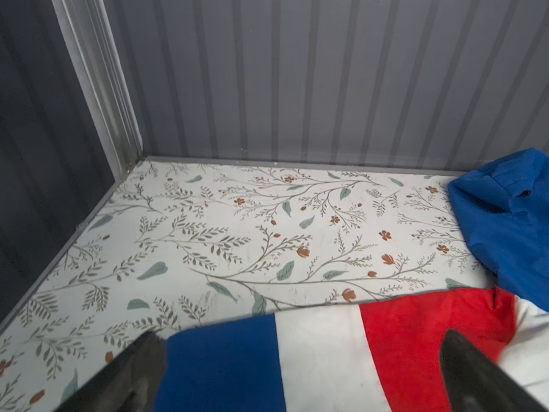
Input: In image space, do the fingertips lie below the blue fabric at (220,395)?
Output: No
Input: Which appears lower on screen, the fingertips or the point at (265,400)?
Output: The point at (265,400)
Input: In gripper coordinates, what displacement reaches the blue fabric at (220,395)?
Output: Left: 6.4 centimetres, down: 16.3 centimetres, forward: 7.2 centimetres
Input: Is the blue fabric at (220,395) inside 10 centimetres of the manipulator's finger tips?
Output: No
